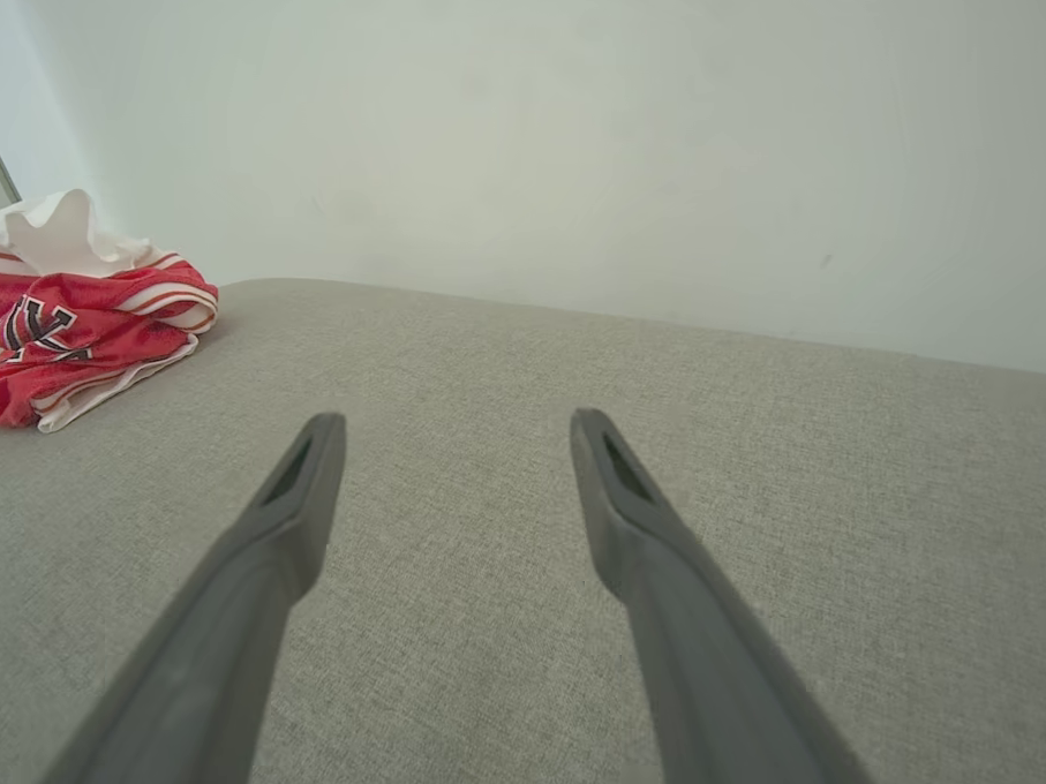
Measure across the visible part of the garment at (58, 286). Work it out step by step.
Physical size ≈ 13.6 cm
Endpoints: (13, 206), (118, 392)
Apparent size = sqrt((118 - 13)^2 + (392 - 206)^2) = 214 px
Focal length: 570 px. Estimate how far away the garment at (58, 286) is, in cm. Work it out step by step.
Distance = focal length * physical size / apparent size = 570 * 13.6 / 214 = 36.2 cm
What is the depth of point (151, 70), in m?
0.769
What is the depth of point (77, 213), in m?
0.394
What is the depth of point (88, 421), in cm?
37.3
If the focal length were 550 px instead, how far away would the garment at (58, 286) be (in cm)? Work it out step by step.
Distance = focal length * physical size / apparent size = 550 * 13.6 / 214 = 35.0 cm
